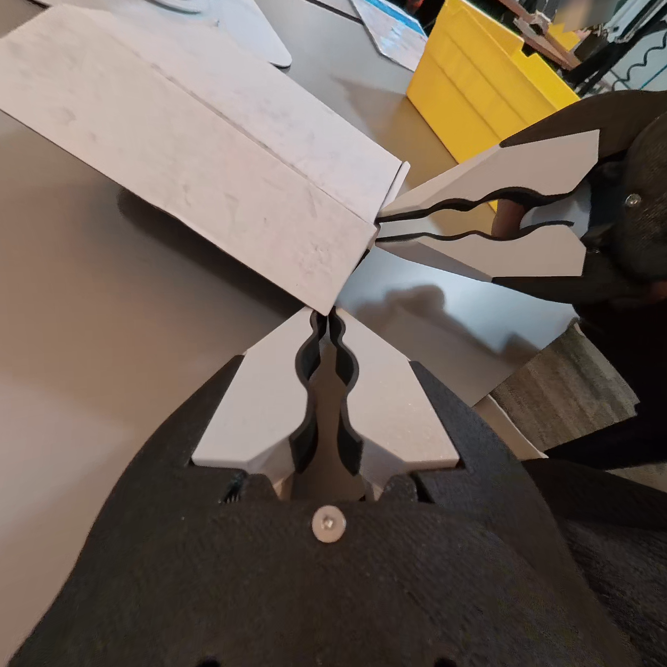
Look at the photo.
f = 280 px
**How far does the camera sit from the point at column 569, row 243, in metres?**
Approx. 0.136 m.

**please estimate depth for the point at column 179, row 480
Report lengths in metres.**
Approx. 0.060 m.

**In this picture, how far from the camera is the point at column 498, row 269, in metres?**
Approx. 0.143 m.

